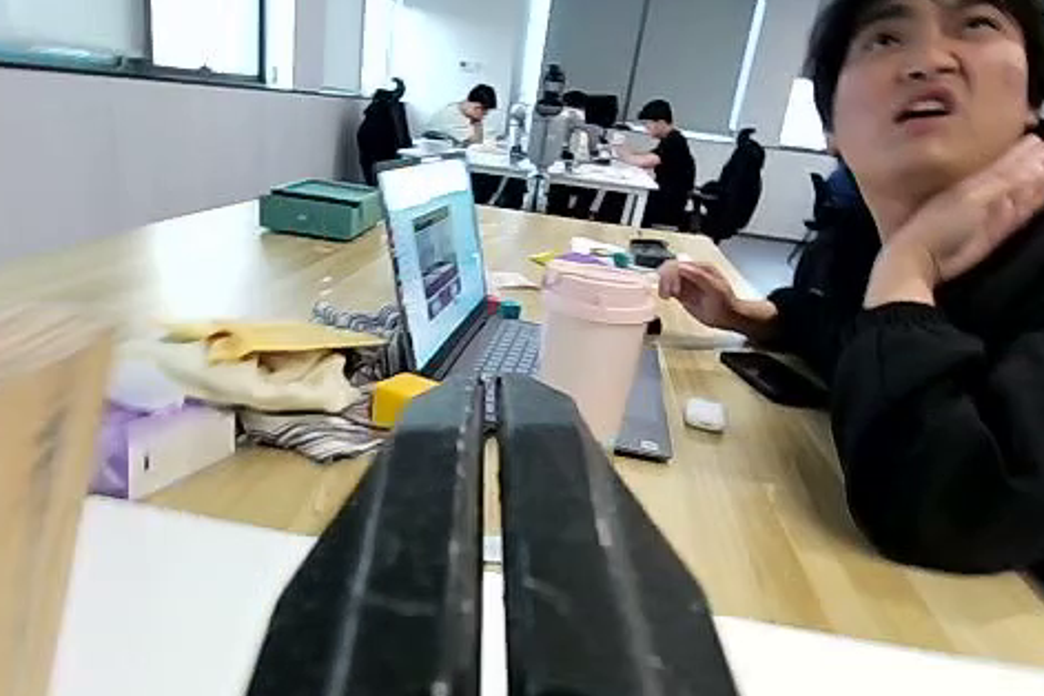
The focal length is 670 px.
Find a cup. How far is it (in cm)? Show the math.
Pixel: (601, 306)
Endpoints: (541, 335), (636, 365)
Size in the image = √((636 − 541)² + (365 − 335)²) = 100 px
Actual size ≈ 7.9 cm
Distance from the camera = focal length × actual size / size in the image = 670 × 7.9 / 100 = 52.9 cm
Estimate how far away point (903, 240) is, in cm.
63.6
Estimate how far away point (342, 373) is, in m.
0.65
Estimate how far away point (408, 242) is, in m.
0.71
